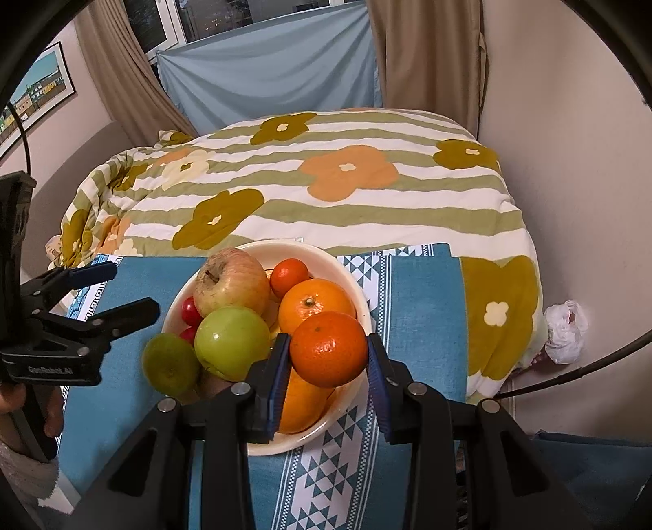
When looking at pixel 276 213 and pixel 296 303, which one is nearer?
pixel 296 303

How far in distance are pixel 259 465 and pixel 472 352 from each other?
0.371m

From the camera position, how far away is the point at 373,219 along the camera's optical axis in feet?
1.817

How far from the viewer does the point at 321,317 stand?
110 millimetres

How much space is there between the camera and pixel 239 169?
783 mm

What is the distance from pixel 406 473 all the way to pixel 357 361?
5.14 inches

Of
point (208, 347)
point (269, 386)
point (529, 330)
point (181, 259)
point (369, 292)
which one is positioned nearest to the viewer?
point (269, 386)

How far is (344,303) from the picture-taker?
0.184m

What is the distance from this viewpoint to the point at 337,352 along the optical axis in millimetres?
98

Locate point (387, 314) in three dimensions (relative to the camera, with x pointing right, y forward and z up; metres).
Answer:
(0.055, 0.219, -0.032)

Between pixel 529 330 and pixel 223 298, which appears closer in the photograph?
pixel 223 298

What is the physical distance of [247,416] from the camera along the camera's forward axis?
2.67 inches

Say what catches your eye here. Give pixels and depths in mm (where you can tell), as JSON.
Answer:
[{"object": "blue patterned cloth", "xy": [420, 326], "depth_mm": 205}, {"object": "striped flower quilt", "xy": [346, 192], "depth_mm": 622}, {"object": "large apple", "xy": [232, 283], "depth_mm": 186}, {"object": "orange mandarin", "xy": [328, 349], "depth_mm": 99}, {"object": "white plastic bag", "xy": [567, 332]}, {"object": "small tangerine", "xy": [289, 277], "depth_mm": 216}]

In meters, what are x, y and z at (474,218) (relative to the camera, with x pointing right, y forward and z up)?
(0.335, 0.484, 0.136)

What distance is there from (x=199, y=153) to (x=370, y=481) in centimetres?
122.0

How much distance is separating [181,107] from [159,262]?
152.3 centimetres

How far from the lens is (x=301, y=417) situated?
0.467 feet

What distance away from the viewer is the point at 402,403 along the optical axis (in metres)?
0.073
